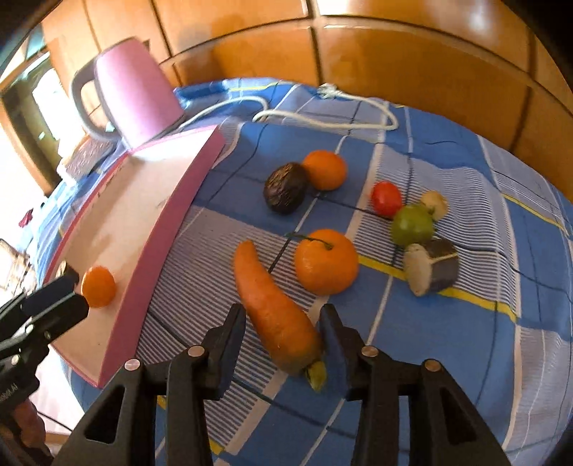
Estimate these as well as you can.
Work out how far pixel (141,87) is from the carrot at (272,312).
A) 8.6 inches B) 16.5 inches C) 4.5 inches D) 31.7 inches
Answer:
B
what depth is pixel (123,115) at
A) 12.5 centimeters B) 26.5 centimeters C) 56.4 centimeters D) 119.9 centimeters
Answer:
B
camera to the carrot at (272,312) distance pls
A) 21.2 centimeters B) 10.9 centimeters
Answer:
B
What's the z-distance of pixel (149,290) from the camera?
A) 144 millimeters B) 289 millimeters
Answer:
A
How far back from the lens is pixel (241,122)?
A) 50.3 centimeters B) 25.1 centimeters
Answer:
B
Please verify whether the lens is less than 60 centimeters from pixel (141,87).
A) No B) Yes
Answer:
B
